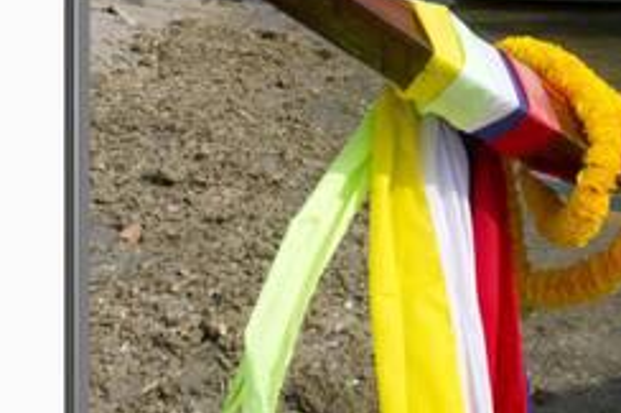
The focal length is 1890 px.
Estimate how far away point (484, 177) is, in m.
2.337
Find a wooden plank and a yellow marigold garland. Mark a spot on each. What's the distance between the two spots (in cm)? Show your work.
Wooden plank: pixel (334, 1), depth ≈ 216.2 cm
Yellow marigold garland: pixel (596, 187), depth ≈ 224.3 cm
Difference across the image ≈ 37.6 cm
Depth difference = 224.3 - 216.2 = 8.1 cm
Straight-line distance = √(difference across the image² + depth difference²) = √(37.6² + 8.1²) = 38.5 cm
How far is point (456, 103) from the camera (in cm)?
222.9
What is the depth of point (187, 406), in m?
3.382
